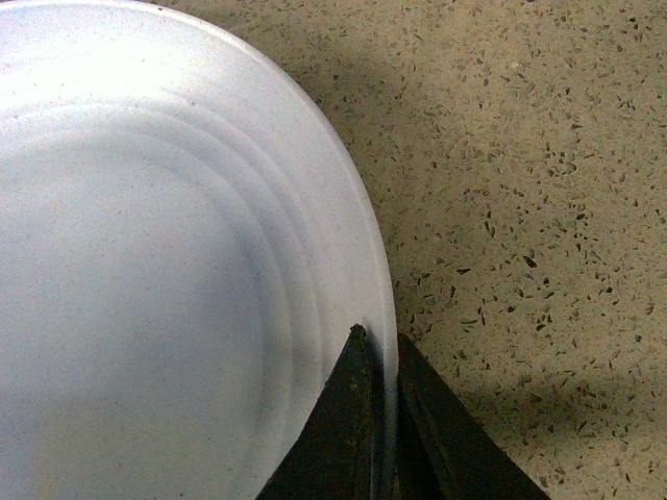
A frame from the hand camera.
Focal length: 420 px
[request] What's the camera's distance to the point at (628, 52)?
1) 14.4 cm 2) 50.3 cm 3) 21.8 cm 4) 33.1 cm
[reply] 1
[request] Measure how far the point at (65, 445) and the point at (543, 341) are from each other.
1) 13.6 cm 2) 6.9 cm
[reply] 1
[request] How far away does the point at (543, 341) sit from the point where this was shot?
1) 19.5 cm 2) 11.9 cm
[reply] 2
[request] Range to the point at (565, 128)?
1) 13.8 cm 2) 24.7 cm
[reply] 1
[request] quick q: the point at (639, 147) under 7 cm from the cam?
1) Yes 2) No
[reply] 2
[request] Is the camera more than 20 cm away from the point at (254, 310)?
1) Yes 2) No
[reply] 2
